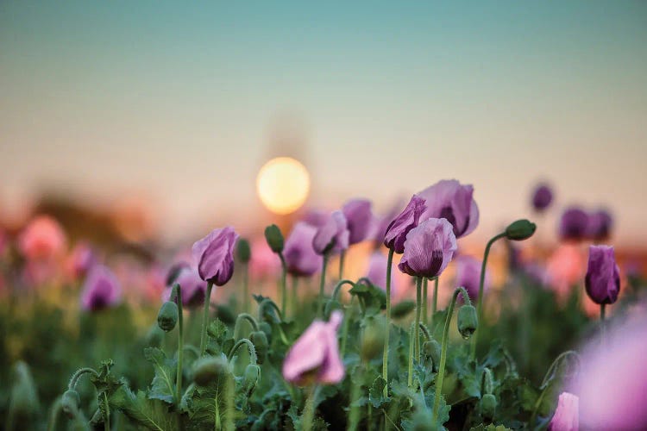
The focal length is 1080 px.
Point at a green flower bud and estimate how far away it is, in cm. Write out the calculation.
Pixel: (372, 339)
Opposite edges: (367, 360), (376, 318)
Size in pixels = sqrt((376 - 367)^2 + (360 - 318)^2) = 43 px
Physical size: about 4.3 cm
Distance from the camera = focal length * physical size / size in pixels = 1080 * 4.3 / 43 = 108.0 cm
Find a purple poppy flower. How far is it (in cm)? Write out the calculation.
Pixel: (316, 354)
Opposite edges: (299, 384), (340, 312)
Size in pixels = sqrt((340 - 299)^2 + (384 - 312)^2) = 83 px
Physical size: about 7.1 cm
Distance from the camera = focal length * physical size / size in pixels = 1080 * 7.1 / 83 = 92.4 cm
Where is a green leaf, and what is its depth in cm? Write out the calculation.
Pixel: (161, 375)
Opposite edges: (155, 347), (166, 402)
Size in pixels = sqrt((166 - 155)^2 + (402 - 347)^2) = 56 px
Physical size: about 6.1 cm
Distance from the camera = focal length * physical size / size in pixels = 1080 * 6.1 / 56 = 117.6 cm
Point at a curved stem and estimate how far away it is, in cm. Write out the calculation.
Pixel: (387, 328)
Opposite edges: (384, 396), (391, 249)
Size in pixels = sqrt((391 - 384)^2 + (396 - 249)^2) = 147 px
Physical size: about 15.4 cm
Distance from the camera = focal length * physical size / size in pixels = 1080 * 15.4 / 147 = 113.1 cm
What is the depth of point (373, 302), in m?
1.267
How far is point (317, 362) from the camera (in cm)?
92.7
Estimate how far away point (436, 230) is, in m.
1.072
